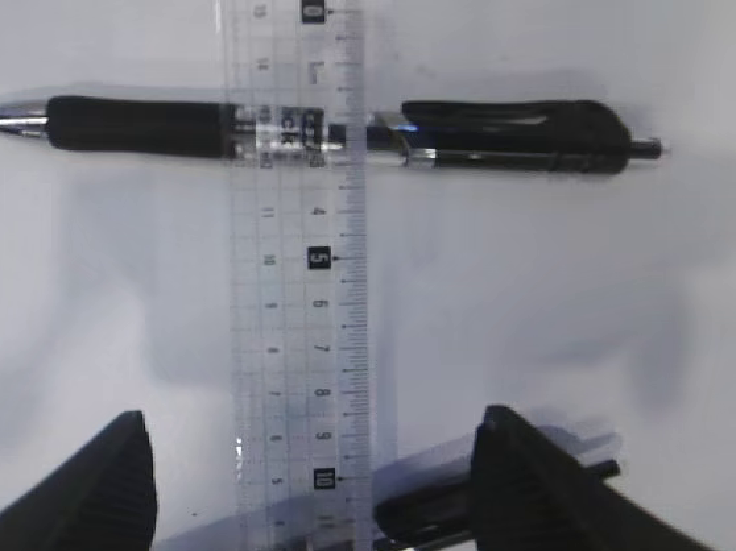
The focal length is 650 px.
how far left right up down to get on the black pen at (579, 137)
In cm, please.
Right 5.9 centimetres, up 4.5 centimetres
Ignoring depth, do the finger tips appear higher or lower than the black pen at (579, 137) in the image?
Lower
